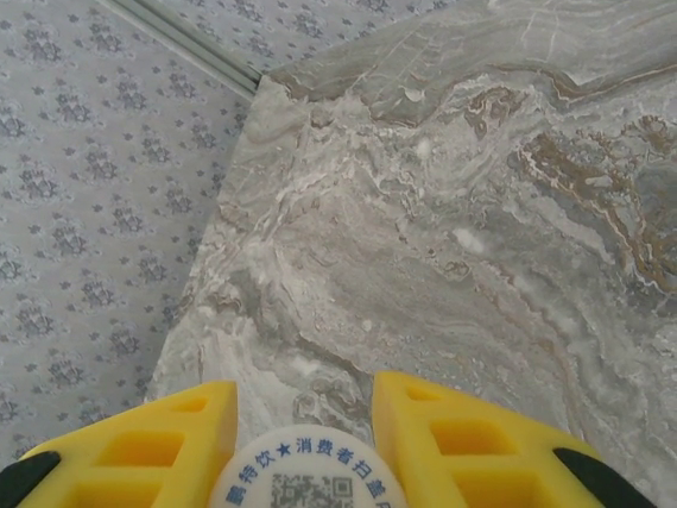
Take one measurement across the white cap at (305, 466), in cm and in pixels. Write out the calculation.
Real span ~ 2.4 cm
Edge pixels: (226, 466), (386, 466)
Span in pixels = 386 - 226 = 160 px
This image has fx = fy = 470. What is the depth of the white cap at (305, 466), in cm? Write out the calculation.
Distance from the camera = focal length * real span / span in pixels = 470 * 2.4 / 160 = 7.0 cm
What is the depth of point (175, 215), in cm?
74.1
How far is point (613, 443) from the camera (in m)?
0.251
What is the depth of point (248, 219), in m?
0.621
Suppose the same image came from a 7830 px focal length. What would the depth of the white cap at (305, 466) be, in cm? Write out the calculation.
Distance from the camera = focal length * real span / span in pixels = 7830 * 2.4 / 160 = 117.5 cm
